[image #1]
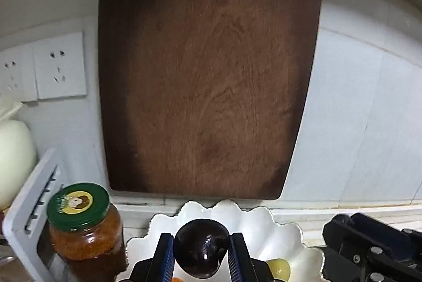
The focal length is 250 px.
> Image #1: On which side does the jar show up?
left
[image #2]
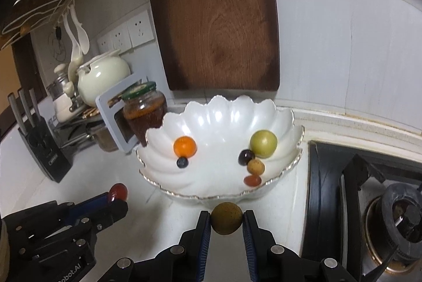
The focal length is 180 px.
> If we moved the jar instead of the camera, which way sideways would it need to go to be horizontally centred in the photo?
right
